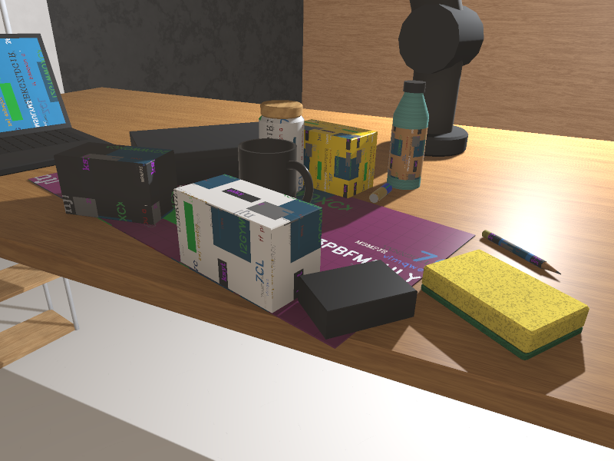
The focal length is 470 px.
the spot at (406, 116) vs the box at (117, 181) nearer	The box at (117, 181)
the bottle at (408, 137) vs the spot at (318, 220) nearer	The spot at (318, 220)
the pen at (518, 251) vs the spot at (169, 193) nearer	The pen at (518, 251)
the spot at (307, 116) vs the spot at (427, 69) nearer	The spot at (427, 69)
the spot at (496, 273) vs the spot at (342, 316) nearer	The spot at (342, 316)
